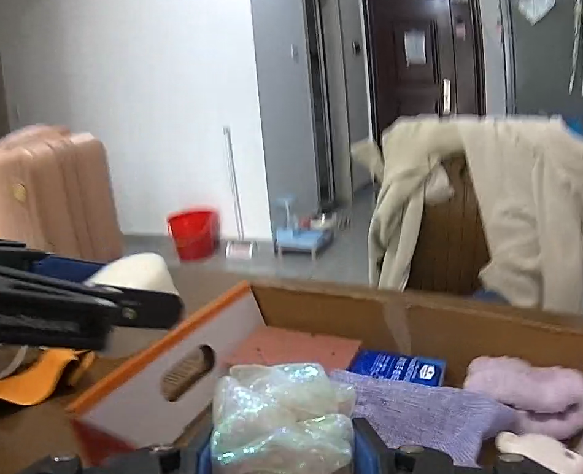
Operator: Estimate depth: the pink sponge seen at column 299, row 350.
Robot: 0.38 m
Operator: In terms of depth, which comes first from the camera: the blue packet seen at column 400, row 365 or the crumpled iridescent plastic bag seen at column 279, row 448?
Robot: The crumpled iridescent plastic bag
Operator: Which one's further back, the purple cloth seen at column 420, row 418 or the orange cloth seen at column 24, row 380?
Robot: The orange cloth
Operator: How far away from the viewer does the spot at pixel column 413, row 40 sit?
Robot: 4.22 m
Operator: The spot at pixel column 490, row 56 or the spot at pixel column 391, row 222: which one is nearer the camera?
Robot: The spot at pixel column 391, row 222
Operator: I'd like the distance from the camera to the spot at pixel column 225, row 240.
Robot: 3.17 m
Operator: Tell me how far into the scene the spot at pixel column 102, row 122 sits, measured from the camera.
Robot: 3.32 m
